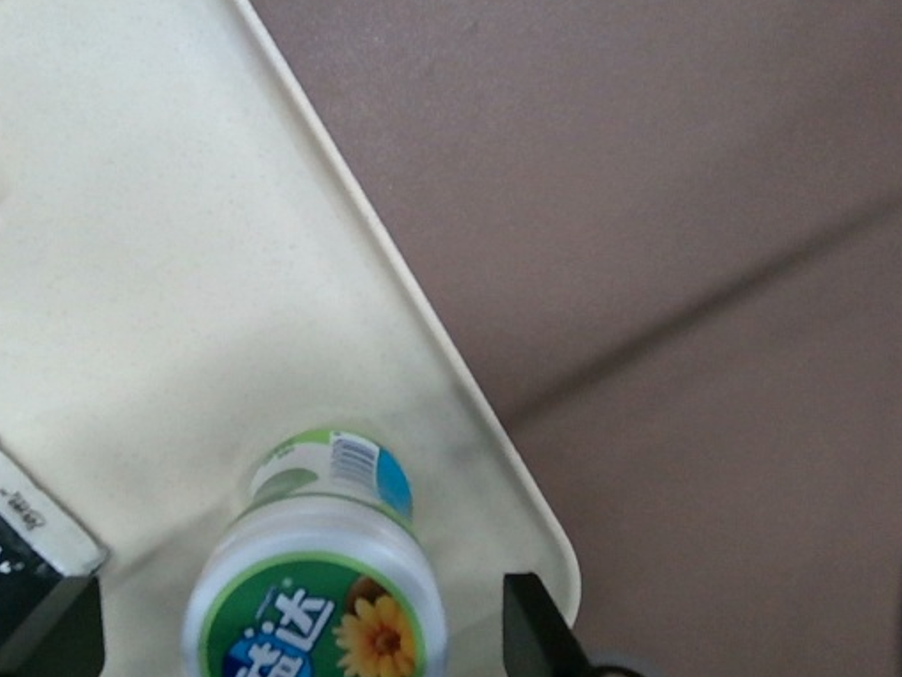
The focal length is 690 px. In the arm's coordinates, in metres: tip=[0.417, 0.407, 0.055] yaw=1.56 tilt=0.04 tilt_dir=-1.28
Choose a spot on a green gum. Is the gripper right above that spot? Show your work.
Green gum: pixel (314, 631)
Spot straight below the gripper: (308, 581)
Error right in the picture ≈ 0.004 m
Error up in the picture ≈ 0.000 m
Picture right, in the arm's axes = (cos(yaw), sin(yaw)) = (cos(1.56), sin(1.56)) = (0.011, 1.000)
Picture up, in the arm's axes = (-sin(yaw), cos(yaw)) = (-1.000, 0.011)
Move = error right * picture right + error up * picture up = 0.004 * (0.011, 1.000) + 0.000 * (-1.000, 0.011) = (0.000, 0.004) m
New position = tip + move = (0.417, 0.407) + (0.000, 0.004) = (0.417, 0.411) m
Length of the move = sqrt(0.000^2 + 0.004^2) = 0.004 m
Lined up (within 0.02 m)? 0.004 < 0.02, so yes
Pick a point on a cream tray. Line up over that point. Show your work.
Cream tray: pixel (169, 275)
Spot straight below the gripper: (308, 581)
Error right in the picture ≈ -0.047 m
Error up in the picture ≈ 0.067 m
Picture right, in the arm's axes = (cos(yaw), sin(yaw)) = (cos(1.56), sin(1.56)) = (0.011, 1.000)
Picture up, in the arm's axes = (-sin(yaw), cos(yaw)) = (-1.000, 0.011)
Move = error right * picture right + error up * picture up = -0.047 * (0.011, 1.000) + 0.067 * (-1.000, 0.011) = (-0.068, -0.046) m
New position = tip + move = (0.417, 0.407) + (-0.068, -0.046) = (0.349, 0.361) m
Length of the move = sqrt((-0.068)^2 + (-0.046)^2) = 0.082 m
Lined up before moving (within 0.02 m)? 0.082 >= 0.02, so no
